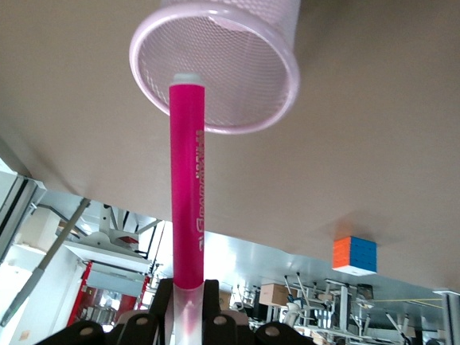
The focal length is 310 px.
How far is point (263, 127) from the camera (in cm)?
18.1
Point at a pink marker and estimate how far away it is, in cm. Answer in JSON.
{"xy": [186, 89], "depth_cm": 12.2}
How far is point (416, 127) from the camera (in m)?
0.293
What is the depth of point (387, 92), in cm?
26.1
